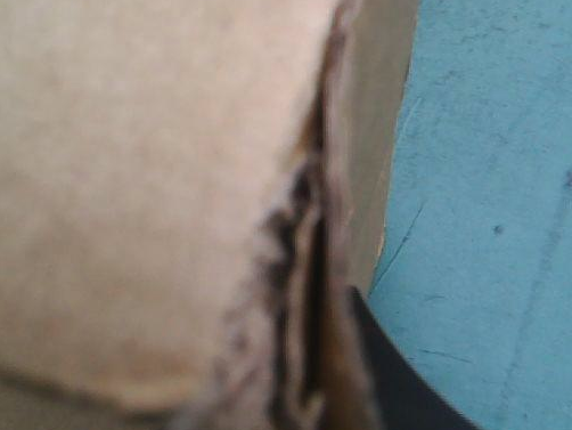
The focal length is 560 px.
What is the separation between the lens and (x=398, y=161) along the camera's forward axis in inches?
9.51

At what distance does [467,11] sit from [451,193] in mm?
91

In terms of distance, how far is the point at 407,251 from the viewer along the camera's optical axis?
0.754 feet

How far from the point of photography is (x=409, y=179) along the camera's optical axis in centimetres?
23.9

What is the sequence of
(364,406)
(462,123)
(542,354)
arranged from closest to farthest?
1. (364,406)
2. (542,354)
3. (462,123)

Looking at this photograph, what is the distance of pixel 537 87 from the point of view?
24.3cm

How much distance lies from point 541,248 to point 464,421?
6.65 inches

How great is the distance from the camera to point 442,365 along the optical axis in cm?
21.5

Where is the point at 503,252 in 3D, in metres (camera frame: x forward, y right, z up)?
(0.225, 0.087, -0.015)

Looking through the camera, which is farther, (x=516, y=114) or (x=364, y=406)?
(x=516, y=114)

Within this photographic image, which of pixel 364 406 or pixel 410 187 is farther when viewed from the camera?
pixel 410 187

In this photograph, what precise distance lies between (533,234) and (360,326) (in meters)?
0.151

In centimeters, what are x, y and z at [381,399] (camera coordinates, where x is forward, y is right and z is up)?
(7.9, 1.3, -2.5)

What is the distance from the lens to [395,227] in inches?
9.18

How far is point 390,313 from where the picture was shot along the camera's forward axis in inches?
8.80

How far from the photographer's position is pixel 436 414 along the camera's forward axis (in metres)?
0.075

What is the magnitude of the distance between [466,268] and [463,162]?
0.150ft

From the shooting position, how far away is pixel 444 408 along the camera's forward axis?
77 millimetres

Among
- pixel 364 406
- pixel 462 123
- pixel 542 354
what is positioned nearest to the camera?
pixel 364 406

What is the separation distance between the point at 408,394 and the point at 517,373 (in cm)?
15.2

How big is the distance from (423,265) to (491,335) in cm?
3.6

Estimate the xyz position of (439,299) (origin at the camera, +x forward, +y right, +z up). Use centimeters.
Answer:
(22.3, 6.0, -3.3)
